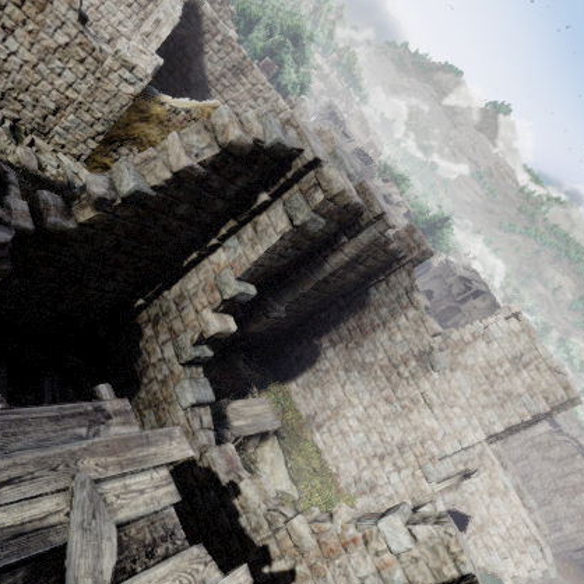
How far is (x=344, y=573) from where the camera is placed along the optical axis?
8.42 meters

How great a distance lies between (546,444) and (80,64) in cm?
4912

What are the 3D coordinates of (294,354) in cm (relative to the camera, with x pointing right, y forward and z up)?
(12, 2009, -290)

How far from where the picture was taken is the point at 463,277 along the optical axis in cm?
7718

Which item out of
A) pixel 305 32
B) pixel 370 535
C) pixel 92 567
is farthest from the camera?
pixel 305 32

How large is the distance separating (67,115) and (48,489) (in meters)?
16.1

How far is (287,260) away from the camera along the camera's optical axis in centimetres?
1411

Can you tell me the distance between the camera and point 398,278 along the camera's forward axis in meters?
18.3

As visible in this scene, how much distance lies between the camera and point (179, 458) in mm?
4512

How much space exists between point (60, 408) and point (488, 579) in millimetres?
39638

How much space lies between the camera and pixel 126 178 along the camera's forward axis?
8.65m

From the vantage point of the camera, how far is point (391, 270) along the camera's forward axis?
717 inches

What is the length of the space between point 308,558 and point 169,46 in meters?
24.5

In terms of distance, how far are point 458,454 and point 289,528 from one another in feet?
49.1

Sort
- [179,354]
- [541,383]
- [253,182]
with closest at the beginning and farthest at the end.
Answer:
1. [253,182]
2. [179,354]
3. [541,383]

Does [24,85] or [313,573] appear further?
[24,85]

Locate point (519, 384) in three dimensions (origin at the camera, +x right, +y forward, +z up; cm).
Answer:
(1022, 1962, -424)

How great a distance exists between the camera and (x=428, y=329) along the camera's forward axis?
17301 millimetres

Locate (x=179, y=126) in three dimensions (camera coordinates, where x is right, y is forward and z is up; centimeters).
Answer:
(-406, 1695, 591)

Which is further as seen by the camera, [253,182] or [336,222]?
[336,222]

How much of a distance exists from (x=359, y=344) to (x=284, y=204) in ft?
32.1

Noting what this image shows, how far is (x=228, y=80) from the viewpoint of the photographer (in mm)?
25479

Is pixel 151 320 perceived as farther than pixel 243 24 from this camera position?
No
